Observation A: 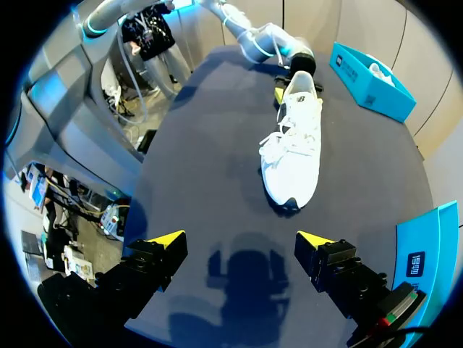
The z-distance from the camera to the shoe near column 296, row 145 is 0.218 meters.
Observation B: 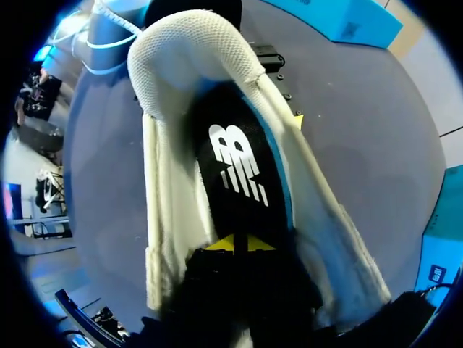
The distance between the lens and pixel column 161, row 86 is 0.046 meters.
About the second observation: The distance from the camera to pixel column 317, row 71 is 0.148 meters.
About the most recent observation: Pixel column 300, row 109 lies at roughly 0.144 meters from the camera.
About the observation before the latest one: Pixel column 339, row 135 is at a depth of 0.323 meters.
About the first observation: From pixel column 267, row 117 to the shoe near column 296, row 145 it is 0.175 meters.
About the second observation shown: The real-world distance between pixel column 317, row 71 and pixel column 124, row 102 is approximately 0.282 meters.
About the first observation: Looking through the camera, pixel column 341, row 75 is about 0.432 meters away.
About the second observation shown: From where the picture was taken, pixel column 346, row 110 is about 0.141 meters away.
